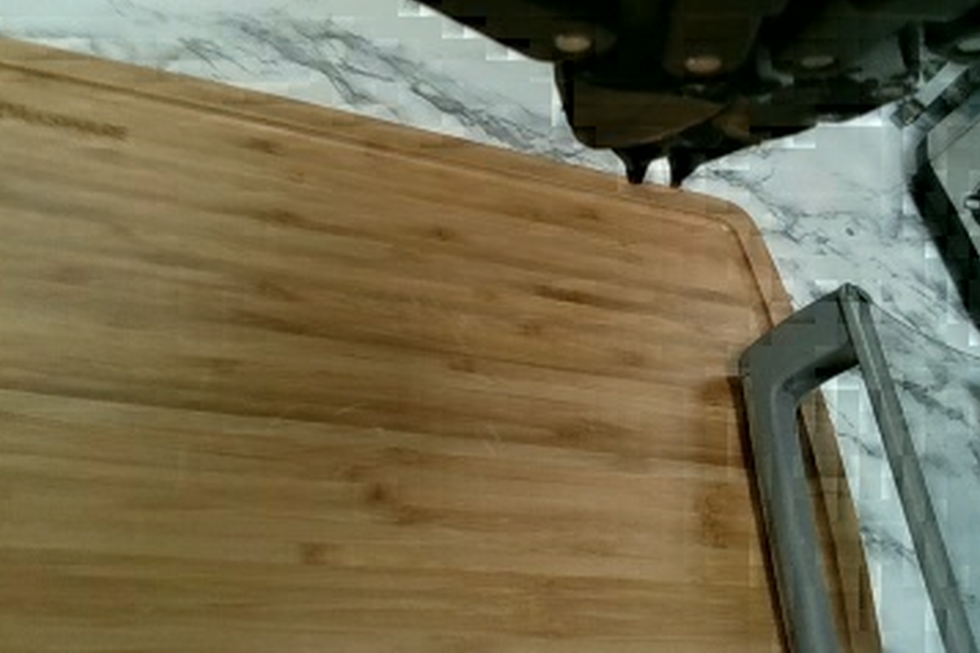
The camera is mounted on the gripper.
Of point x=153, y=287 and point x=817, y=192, point x=153, y=287 is higher.
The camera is 0.313 metres above the countertop.
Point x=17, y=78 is 0.016 metres above the countertop.
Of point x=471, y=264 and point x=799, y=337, point x=471, y=264 is lower.
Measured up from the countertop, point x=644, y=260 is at 0.019 metres.
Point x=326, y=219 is 0.019 metres above the countertop.
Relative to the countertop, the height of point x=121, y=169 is 0.019 metres.
